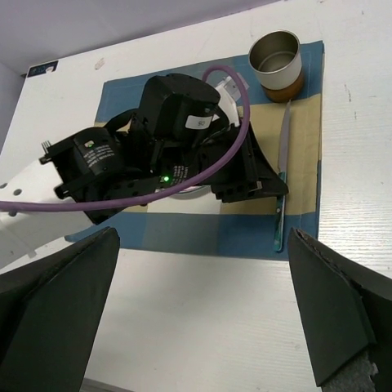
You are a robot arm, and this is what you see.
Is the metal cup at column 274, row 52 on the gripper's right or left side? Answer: right
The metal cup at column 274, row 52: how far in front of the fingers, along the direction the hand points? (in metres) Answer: 0.423 m
